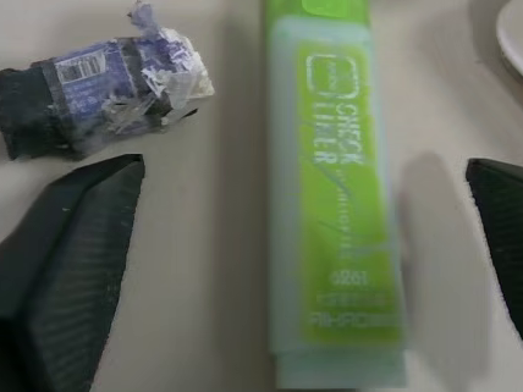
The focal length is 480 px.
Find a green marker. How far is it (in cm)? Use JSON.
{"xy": [335, 286], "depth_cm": 8.4}
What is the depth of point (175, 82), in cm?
9.9
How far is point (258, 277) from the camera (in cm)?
9.7
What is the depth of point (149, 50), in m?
0.099
